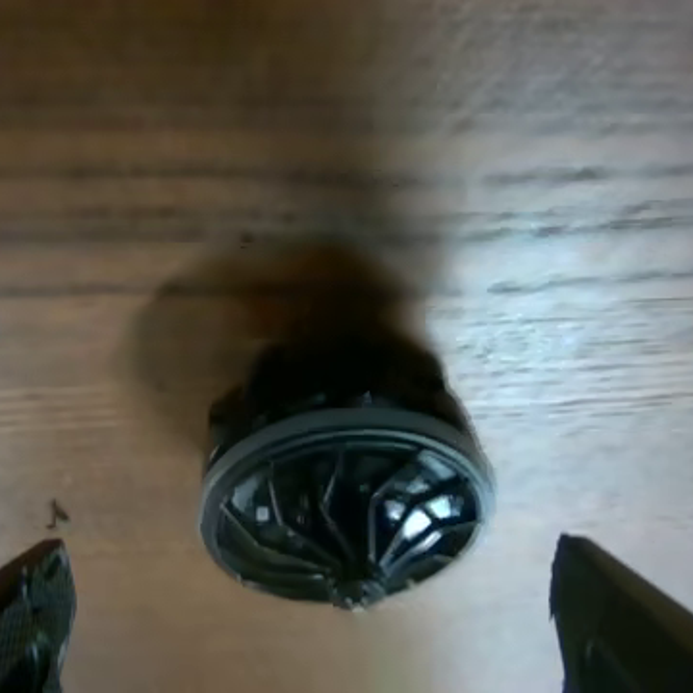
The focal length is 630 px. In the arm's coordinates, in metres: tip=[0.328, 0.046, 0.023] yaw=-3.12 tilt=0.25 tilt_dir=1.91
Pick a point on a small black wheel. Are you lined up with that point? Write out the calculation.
Small black wheel: at (341, 489)
Where the gripper would land: (291, 526)
Gap right in the image ≈ 0.008 m
Gap up in the image ≈ 0.007 m
Image right, in the arm's axes = (cos(yaw), sin(yaw)) = (cos(-3.12), sin(-3.12)) = (-1.000, -0.022)
Image up, in the arm's axes = (-sin(yaw), cos(yaw)) = (0.022, -1.000)
Move = gap right × image right + gap up × image up = 0.008 × (-1.000, -0.022) + 0.007 × (0.022, -1.000) = (-0.008, -0.007) m
Goal = tip + move = (0.328, 0.046) + (-0.008, -0.007) = (0.320, 0.039) m
Length of the move = √((-0.008)² + (-0.007)²) = 0.011 m
Lined up (within 0.02 m)? 0.011 < 0.02, so yes
